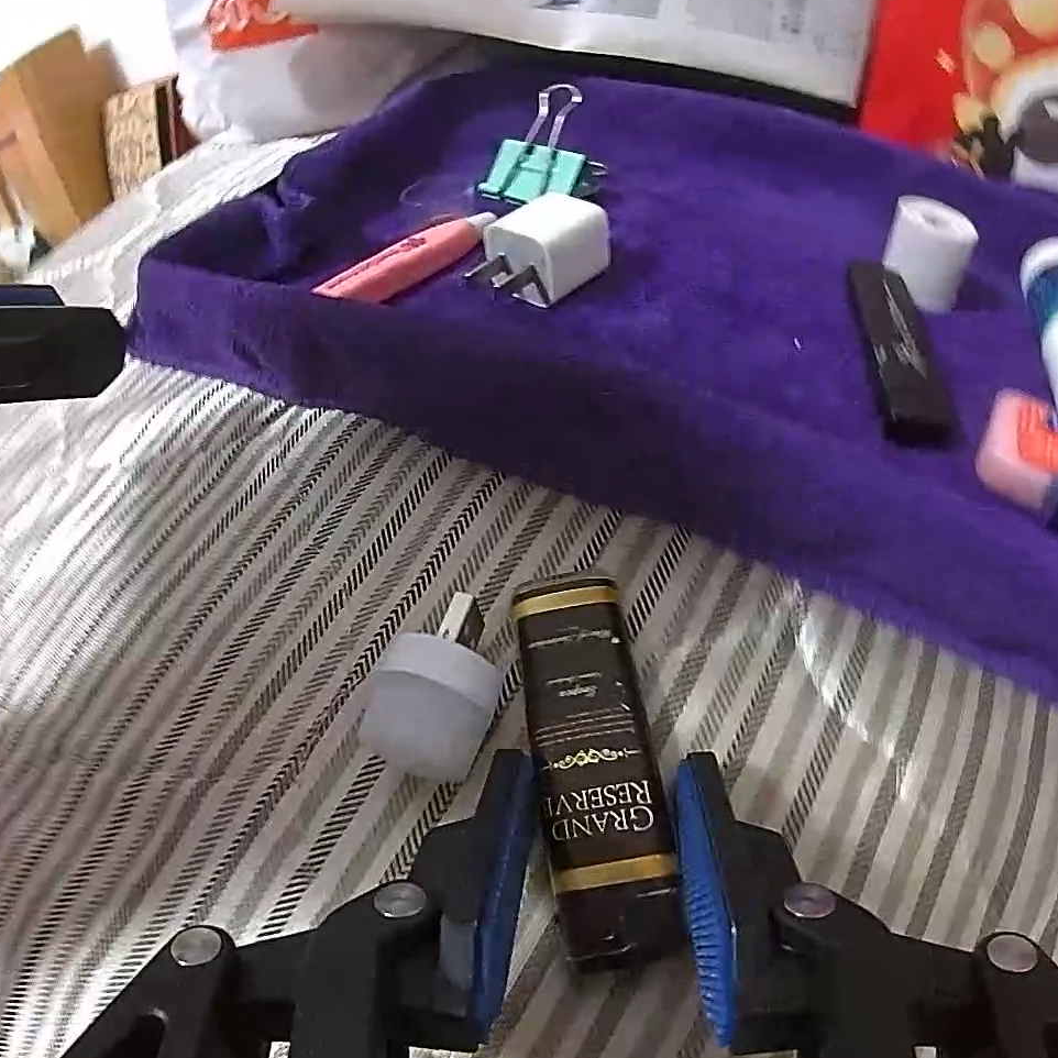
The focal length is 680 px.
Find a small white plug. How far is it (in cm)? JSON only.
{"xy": [432, 700], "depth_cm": 11.4}
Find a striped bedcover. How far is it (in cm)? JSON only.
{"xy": [152, 557], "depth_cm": 15.5}
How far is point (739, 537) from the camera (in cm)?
14.4
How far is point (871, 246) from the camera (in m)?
0.220
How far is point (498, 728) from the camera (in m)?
0.131
